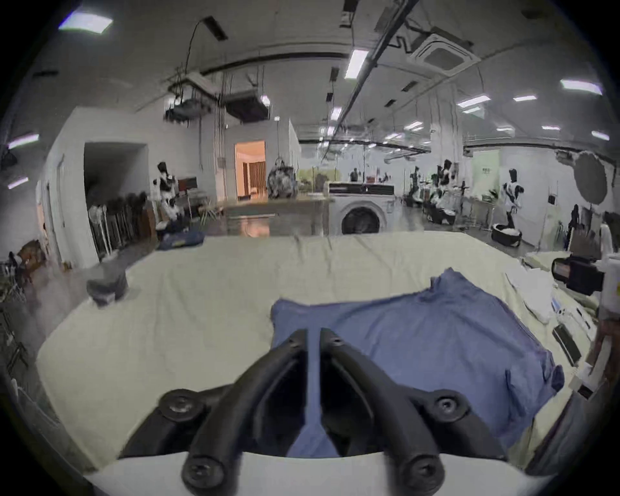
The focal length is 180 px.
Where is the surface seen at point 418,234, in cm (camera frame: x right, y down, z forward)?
(64.4, -8.1, 96.9)

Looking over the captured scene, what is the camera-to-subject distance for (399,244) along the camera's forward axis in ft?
2.739

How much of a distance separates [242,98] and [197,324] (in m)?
5.655

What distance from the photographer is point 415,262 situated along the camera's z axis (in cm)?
64.5

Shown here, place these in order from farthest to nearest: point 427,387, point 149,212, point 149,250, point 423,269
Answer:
point 149,212, point 149,250, point 423,269, point 427,387

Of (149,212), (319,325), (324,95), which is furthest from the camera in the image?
(324,95)

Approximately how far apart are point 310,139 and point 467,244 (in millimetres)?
7847

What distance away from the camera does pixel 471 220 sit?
13.241 ft

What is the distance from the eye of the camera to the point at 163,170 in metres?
2.621

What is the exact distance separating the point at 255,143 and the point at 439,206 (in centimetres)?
612.5

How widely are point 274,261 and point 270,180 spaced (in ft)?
3.193

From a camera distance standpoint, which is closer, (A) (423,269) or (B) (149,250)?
(A) (423,269)

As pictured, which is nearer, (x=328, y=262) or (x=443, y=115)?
(x=328, y=262)

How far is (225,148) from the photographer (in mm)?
5550

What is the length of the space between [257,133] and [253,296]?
6679 mm

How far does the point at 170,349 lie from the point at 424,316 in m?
0.591

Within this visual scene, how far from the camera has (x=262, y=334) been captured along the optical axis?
36.0cm

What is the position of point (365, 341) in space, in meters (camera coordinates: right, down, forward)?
(0.112, 0.190, 0.335)

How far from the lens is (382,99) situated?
607.8cm

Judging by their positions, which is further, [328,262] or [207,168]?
[207,168]

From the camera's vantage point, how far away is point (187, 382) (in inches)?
8.78

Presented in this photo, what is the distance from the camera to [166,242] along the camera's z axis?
2.660 feet

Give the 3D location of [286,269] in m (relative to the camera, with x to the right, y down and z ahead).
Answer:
(-0.084, 0.073, 0.643)
